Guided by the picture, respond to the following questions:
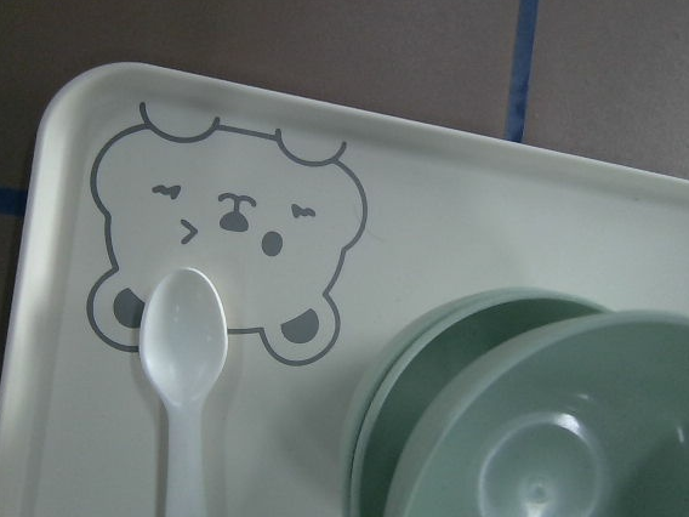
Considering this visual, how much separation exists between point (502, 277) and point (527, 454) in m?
0.09

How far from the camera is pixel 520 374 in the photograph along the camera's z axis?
0.19 meters

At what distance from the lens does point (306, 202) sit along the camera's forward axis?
24.5 cm

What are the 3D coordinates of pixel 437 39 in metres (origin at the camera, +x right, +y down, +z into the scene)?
(0.043, -0.102, 0.261)

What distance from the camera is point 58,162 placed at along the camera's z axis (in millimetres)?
216

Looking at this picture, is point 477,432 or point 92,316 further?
point 92,316

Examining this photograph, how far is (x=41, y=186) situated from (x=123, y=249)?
0.04 metres

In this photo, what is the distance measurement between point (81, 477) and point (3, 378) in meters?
0.05

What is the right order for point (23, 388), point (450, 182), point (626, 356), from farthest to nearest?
point (450, 182) → point (23, 388) → point (626, 356)

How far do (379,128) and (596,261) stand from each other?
13.0 centimetres

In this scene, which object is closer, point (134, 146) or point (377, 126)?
point (134, 146)

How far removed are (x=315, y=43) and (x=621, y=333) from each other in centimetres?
16.9

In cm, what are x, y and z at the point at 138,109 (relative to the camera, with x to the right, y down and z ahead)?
(-8.2, -6.0, 22.6)

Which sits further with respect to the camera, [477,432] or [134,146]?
[134,146]

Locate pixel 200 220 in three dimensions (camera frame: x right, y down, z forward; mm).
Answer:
(-59, -16, 233)

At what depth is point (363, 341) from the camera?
25.1 centimetres

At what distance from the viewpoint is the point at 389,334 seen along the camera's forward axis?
0.835 ft

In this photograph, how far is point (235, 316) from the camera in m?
0.24

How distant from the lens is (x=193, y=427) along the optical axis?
0.23 meters

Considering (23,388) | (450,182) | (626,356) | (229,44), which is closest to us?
(626,356)

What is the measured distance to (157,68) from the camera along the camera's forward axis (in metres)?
0.22

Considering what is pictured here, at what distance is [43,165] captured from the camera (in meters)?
0.21

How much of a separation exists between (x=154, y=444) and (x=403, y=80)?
0.19 m
